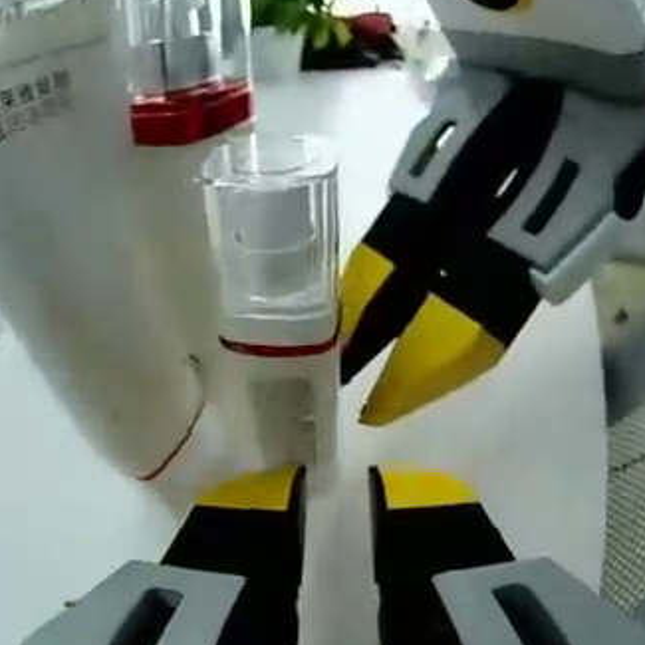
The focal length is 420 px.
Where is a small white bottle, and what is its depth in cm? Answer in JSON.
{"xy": [270, 193], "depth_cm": 7.2}
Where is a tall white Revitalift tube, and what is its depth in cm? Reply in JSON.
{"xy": [40, 193], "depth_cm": 6.4}
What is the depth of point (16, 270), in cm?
6.5
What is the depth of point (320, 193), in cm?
7.6
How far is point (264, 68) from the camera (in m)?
0.808
